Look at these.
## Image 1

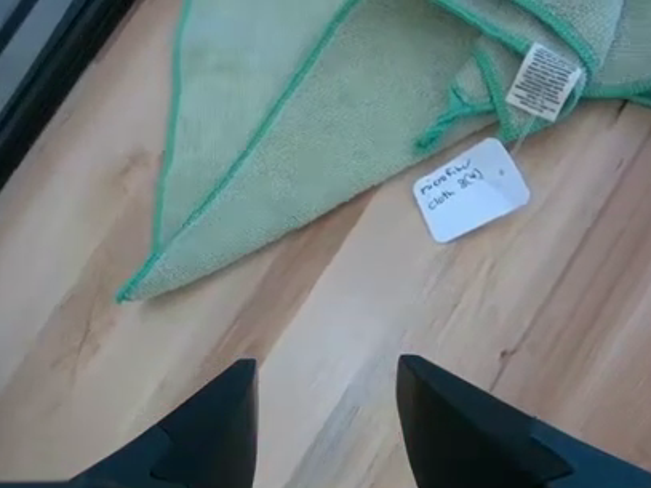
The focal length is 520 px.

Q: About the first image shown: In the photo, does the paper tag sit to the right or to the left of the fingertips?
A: Right
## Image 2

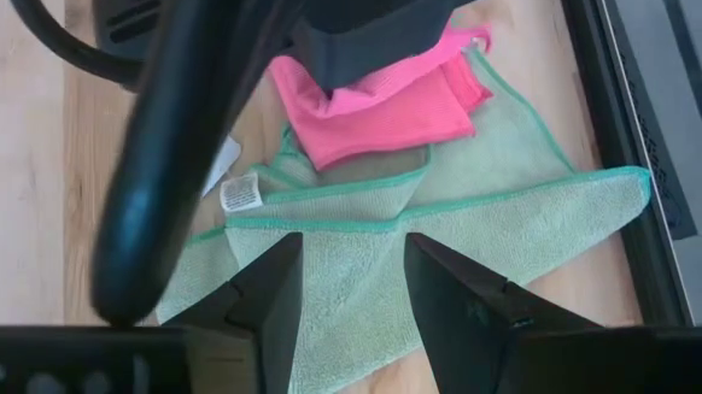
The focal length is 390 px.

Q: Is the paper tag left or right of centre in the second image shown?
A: Left
